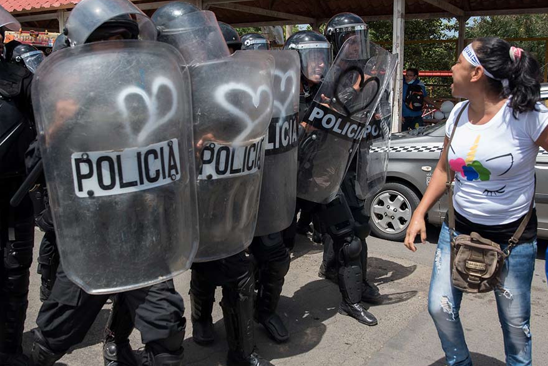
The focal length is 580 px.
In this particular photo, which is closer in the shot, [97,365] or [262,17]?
[97,365]

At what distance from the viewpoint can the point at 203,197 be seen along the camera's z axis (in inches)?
102

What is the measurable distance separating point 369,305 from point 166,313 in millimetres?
2161

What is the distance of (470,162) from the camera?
101 inches

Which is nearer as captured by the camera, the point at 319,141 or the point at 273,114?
the point at 273,114

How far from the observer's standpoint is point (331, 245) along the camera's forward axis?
4733 mm

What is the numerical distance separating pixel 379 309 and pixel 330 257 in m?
0.68

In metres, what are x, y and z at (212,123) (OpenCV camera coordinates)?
(-0.26, -0.25, 2.50)

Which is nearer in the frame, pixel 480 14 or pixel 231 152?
pixel 231 152

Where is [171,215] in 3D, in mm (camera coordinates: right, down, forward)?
(-400, 127, 2296)

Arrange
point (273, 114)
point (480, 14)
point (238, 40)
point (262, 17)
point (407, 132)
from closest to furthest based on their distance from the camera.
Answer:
point (273, 114) → point (238, 40) → point (407, 132) → point (480, 14) → point (262, 17)

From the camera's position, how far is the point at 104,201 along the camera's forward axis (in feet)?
7.08

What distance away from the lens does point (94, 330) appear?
3.87 meters

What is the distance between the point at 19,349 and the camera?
3324 mm

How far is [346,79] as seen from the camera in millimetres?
3612

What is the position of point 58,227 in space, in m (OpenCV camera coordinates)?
(-0.80, 0.17, 2.23)

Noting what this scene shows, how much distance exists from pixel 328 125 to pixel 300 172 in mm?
351

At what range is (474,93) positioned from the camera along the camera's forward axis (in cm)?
256

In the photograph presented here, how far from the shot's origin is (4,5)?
12.0 m

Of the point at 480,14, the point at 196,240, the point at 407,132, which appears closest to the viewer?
the point at 196,240

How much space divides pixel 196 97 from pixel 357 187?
1964 millimetres

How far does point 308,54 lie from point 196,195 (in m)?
1.71

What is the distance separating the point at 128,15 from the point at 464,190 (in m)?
1.66
